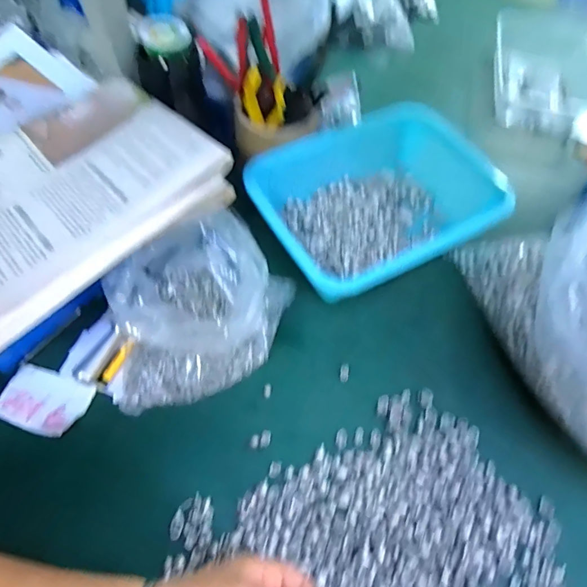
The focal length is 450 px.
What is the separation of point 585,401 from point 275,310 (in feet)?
0.97

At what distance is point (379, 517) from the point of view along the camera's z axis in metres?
0.38

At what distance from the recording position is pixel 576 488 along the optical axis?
40.1cm

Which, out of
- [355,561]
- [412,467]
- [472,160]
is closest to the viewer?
[355,561]

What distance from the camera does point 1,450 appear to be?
1.291ft

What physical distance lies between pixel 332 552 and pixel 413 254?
29.2 centimetres

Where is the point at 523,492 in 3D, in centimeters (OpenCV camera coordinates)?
(20.8, 18.0, 40.5)

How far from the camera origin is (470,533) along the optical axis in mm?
377

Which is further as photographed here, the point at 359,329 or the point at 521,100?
the point at 521,100

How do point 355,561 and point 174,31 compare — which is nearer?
point 355,561

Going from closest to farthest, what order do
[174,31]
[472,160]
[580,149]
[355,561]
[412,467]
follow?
[355,561], [412,467], [174,31], [472,160], [580,149]

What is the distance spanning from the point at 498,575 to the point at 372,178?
0.44 meters

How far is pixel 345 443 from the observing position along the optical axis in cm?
41.5

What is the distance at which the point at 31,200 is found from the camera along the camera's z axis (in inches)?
16.12

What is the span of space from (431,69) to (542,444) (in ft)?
2.00

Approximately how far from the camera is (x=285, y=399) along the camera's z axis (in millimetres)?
436

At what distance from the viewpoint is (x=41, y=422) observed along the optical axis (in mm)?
410

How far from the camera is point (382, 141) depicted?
23.08 inches

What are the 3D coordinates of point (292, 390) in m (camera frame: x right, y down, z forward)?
(-0.001, 0.096, 0.440)

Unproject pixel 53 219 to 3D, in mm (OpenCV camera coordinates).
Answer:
(-213, -65, 397)

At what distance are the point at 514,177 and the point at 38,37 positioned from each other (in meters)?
1.80

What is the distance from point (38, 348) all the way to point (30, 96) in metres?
0.28

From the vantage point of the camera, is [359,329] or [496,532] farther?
[359,329]
